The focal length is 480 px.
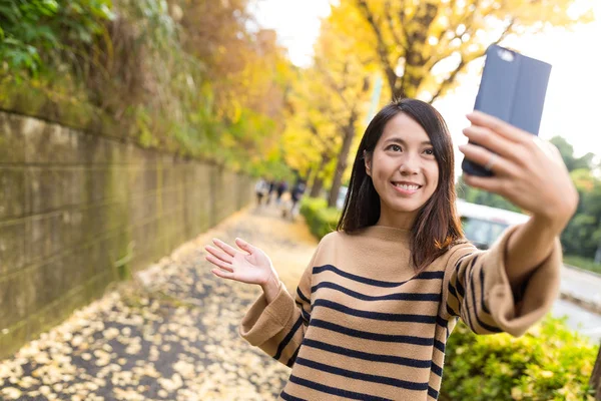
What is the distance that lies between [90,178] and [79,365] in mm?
1881

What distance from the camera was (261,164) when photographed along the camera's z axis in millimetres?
25516

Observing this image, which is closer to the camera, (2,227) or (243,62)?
(2,227)

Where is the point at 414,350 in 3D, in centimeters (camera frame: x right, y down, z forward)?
(32, 42, 136)

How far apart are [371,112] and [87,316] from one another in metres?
5.21

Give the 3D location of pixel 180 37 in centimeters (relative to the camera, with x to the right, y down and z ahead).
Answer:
(-155, -211, 624)

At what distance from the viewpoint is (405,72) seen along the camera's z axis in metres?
6.75

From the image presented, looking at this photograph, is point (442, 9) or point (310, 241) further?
point (310, 241)

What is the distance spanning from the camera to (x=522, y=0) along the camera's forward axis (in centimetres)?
575

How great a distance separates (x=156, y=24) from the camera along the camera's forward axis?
4.79 m

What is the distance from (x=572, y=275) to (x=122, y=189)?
23.0 meters

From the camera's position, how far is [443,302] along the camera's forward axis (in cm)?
134

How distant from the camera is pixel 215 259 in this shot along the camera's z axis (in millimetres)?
1661

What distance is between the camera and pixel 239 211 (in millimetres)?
21984

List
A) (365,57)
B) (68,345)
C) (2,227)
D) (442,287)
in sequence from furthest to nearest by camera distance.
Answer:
(365,57) > (68,345) > (2,227) > (442,287)

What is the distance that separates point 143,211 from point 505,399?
5332 millimetres

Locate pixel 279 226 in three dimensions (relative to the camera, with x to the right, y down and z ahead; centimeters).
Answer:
(-79, 98, 1844)

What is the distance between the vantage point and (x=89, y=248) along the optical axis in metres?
4.86

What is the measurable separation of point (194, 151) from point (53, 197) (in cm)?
601

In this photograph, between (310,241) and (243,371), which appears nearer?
(243,371)

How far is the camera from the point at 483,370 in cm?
318

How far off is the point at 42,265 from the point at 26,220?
0.48 m

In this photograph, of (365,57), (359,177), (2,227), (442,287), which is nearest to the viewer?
(442,287)
